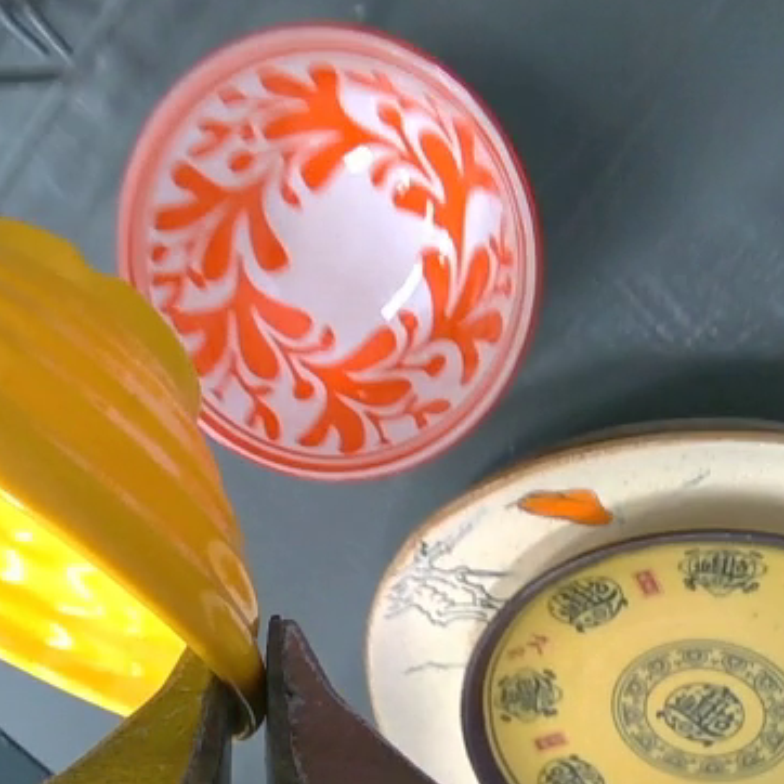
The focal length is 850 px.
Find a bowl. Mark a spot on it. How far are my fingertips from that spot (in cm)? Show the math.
Where the fingertips would meet: pixel (253, 638), depth ≈ 14.9 cm
Bowl: pixel (330, 232), depth ≈ 25.8 cm
Ahead = object depth - fingertip depth = 25.8 - 14.9 = 10.9 cm
Right of the fingertips ≈ 2.1 cm
Down from the fingertips ≈ -10.8 cm
Distance = sqrt(ahead^2 + right^2 + down^2) = sqrt(10.9^2 + 2.1^2 + (-10.8)^2) = 15.5 cm
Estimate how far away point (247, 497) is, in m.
0.329
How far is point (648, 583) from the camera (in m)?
0.257
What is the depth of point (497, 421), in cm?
27.9
